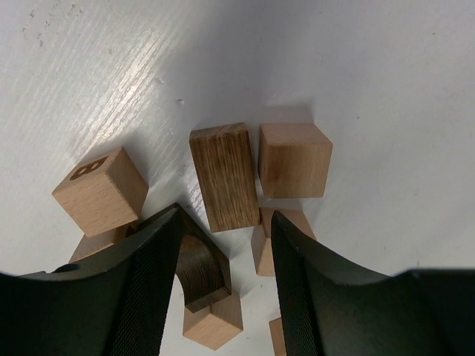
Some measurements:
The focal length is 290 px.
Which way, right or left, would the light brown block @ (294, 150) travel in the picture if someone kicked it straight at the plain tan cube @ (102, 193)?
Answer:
left
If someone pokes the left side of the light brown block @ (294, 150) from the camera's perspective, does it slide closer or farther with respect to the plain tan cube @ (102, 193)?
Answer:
farther
